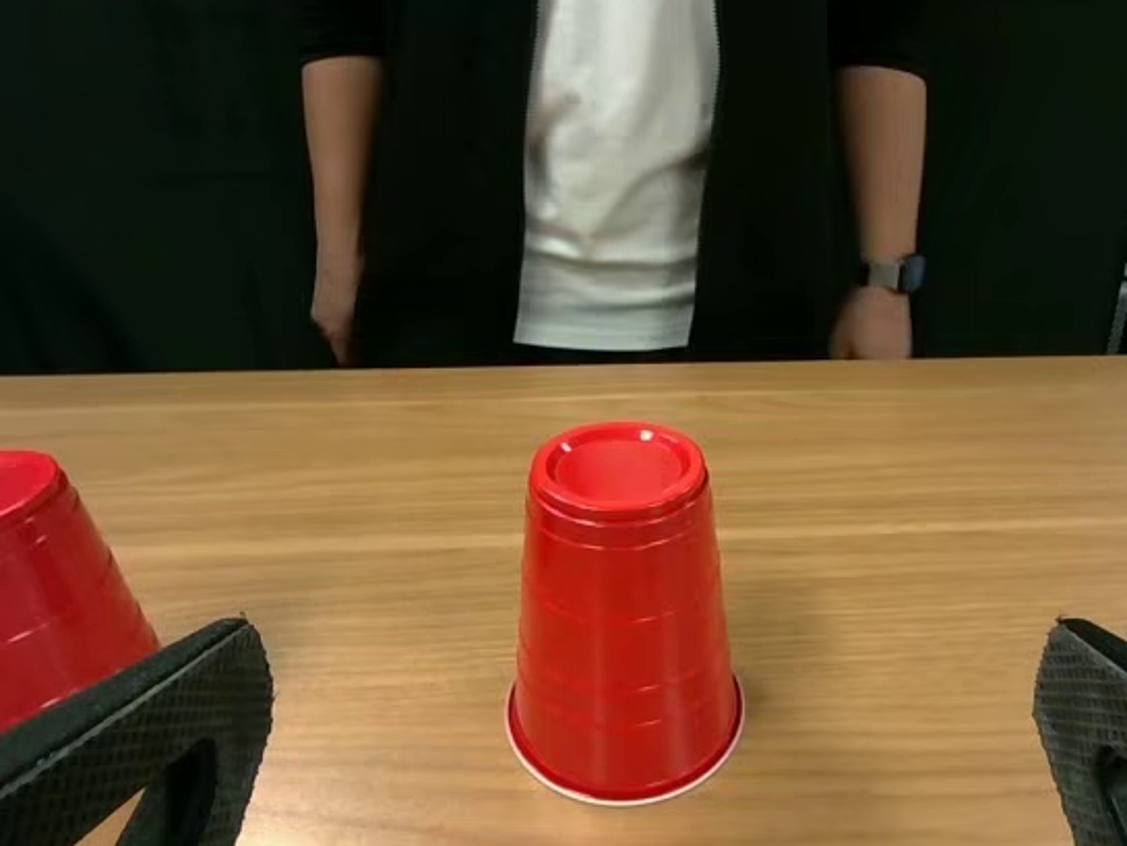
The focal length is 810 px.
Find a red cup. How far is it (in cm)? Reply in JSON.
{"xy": [627, 710], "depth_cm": 27.6}
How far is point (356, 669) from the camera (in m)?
0.35
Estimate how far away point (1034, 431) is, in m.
0.54
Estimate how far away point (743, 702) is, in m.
0.33
